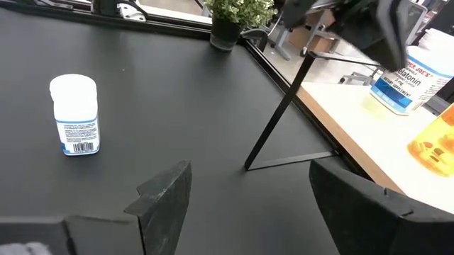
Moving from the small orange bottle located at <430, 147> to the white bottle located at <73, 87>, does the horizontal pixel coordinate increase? no
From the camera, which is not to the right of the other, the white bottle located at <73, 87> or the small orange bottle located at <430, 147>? the white bottle
